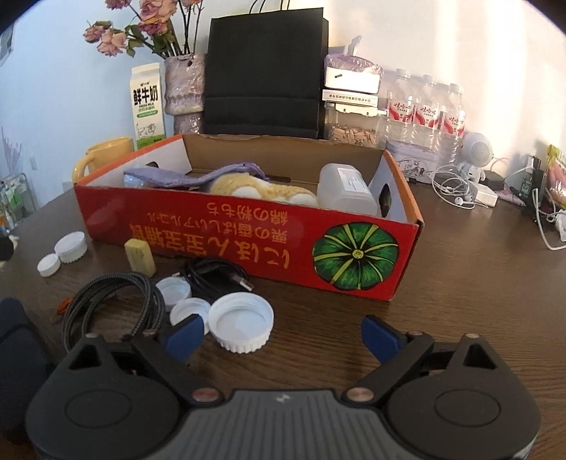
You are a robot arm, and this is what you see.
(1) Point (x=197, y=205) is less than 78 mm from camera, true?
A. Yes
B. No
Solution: B
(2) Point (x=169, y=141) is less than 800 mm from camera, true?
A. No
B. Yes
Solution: B
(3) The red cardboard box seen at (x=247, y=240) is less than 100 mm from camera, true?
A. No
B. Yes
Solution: A
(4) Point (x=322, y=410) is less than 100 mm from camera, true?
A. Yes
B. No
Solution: A
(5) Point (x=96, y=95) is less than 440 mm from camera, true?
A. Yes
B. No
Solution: B
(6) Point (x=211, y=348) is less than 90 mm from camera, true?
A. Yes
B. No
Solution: B
